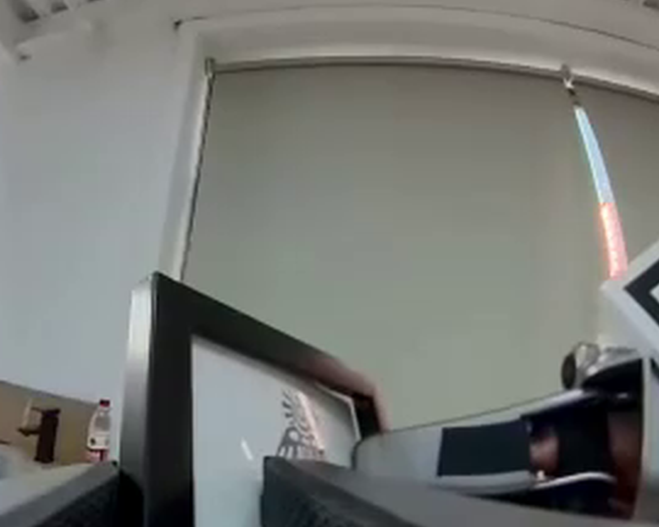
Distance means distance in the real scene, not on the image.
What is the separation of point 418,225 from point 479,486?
1.387 metres

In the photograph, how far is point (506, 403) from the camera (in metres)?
1.289

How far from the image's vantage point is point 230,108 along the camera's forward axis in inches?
62.99

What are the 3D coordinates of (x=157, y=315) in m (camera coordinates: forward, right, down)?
(0.102, -0.051, 0.016)

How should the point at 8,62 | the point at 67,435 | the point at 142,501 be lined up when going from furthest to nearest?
the point at 8,62, the point at 67,435, the point at 142,501

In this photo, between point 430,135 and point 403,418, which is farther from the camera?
point 430,135

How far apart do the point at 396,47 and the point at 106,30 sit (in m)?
1.466

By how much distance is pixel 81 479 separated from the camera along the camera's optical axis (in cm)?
7.5

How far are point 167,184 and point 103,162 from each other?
33.1cm

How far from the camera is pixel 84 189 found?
121.7 centimetres

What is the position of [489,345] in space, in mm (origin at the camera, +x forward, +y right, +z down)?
(1349, 580, 282)

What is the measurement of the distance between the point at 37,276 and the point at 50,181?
44.0cm

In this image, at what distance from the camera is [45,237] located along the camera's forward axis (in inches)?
44.82

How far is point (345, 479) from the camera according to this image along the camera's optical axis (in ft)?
0.317

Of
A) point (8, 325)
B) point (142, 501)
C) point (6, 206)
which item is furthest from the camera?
point (6, 206)

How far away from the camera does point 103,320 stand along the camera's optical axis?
1.052m

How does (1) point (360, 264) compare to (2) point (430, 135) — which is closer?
(1) point (360, 264)

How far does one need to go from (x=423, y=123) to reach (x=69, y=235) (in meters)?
1.546

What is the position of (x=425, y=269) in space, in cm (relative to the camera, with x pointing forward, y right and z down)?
(141.6, 35.5, 2.1)

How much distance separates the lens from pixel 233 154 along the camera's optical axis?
1517mm

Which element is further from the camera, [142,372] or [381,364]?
[381,364]

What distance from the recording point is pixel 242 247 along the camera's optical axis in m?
1.382

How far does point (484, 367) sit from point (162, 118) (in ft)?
5.062
